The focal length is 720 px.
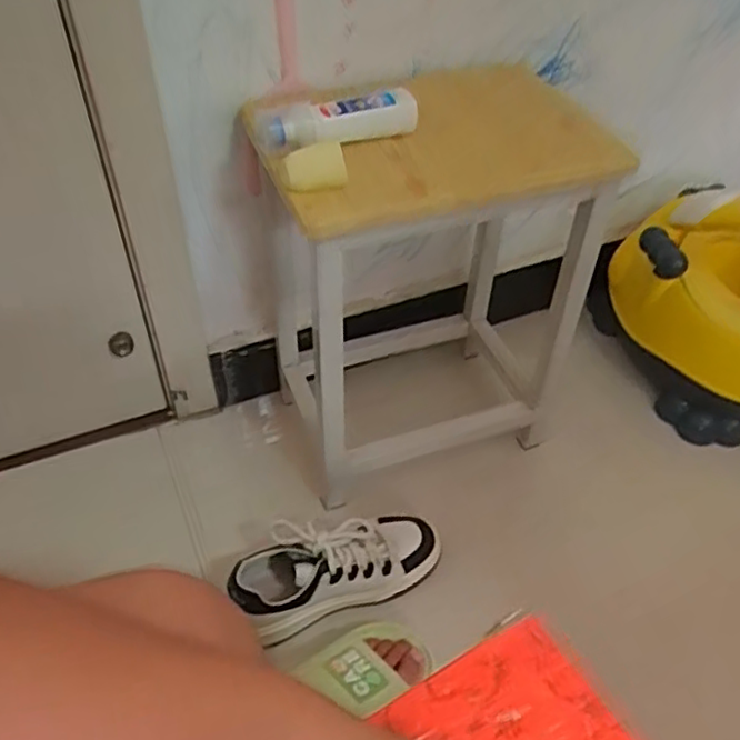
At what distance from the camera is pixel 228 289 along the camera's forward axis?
3.054 ft

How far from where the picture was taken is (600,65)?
89.6 cm

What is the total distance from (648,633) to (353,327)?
59.5 cm

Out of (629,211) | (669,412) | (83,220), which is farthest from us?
(629,211)

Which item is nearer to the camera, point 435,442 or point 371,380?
point 435,442

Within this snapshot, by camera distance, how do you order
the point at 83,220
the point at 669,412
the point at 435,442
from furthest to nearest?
the point at 669,412 → the point at 435,442 → the point at 83,220

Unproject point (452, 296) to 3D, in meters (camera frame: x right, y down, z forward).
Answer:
(0.120, -0.107, 1.049)

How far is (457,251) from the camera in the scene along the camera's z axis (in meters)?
1.008

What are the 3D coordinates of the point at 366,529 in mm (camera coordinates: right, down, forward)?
(-4, 182, 825)

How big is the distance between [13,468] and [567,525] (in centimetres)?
76.5

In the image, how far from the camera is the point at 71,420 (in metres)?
0.983

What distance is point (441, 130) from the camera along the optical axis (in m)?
0.708

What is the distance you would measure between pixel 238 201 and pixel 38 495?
1.563 ft

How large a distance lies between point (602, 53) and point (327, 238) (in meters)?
0.501

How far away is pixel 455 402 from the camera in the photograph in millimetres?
1131

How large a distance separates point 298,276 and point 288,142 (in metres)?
0.275

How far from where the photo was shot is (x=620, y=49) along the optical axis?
0.892 m

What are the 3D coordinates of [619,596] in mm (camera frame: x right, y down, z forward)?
(356, 322, 1029)

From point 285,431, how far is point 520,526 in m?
0.358

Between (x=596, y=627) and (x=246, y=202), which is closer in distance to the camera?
(x=246, y=202)

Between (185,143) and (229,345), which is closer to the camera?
(185,143)

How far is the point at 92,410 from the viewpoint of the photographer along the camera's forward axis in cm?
98.8

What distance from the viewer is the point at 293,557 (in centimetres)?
77.5
